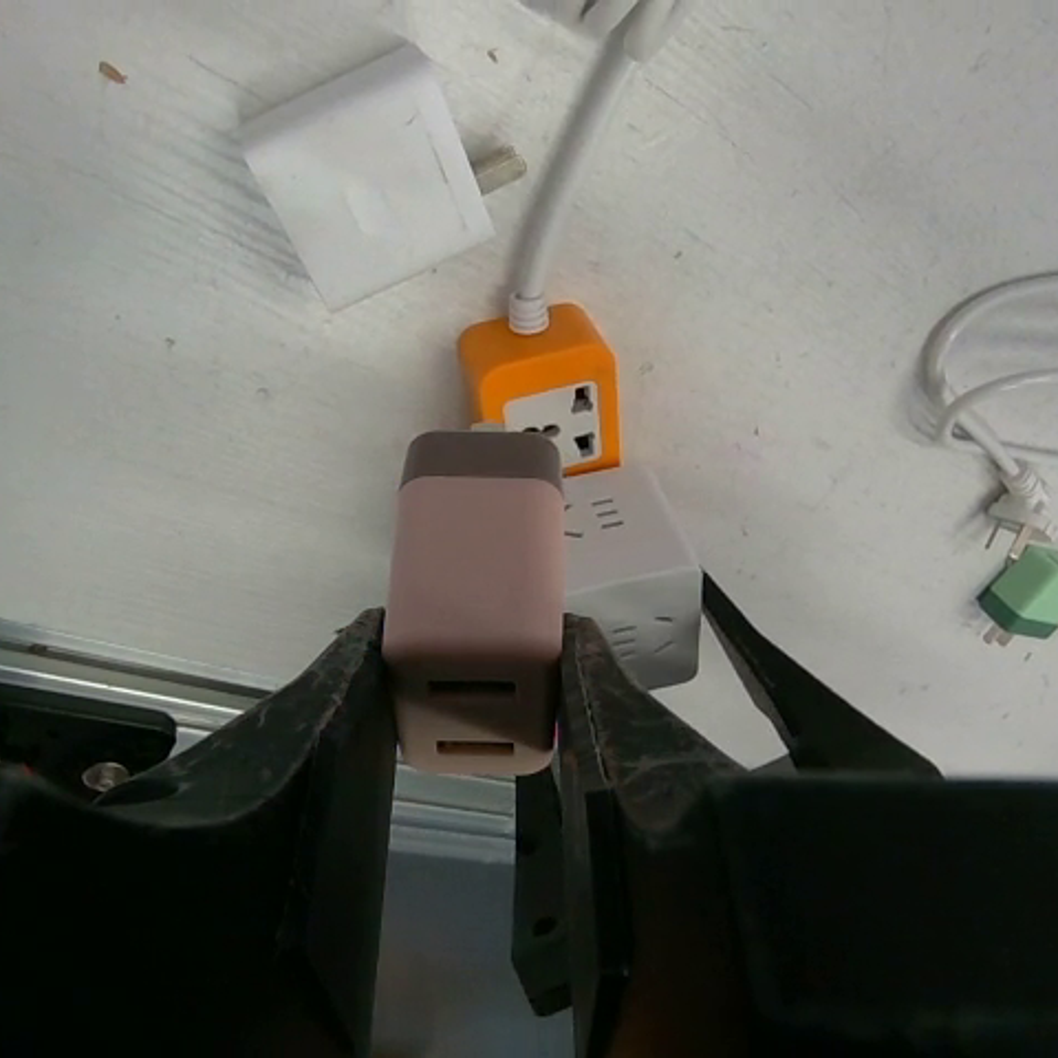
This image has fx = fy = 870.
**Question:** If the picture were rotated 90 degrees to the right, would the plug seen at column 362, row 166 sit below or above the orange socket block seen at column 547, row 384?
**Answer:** above

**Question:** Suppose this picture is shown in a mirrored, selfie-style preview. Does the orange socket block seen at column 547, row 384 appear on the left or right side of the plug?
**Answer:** left

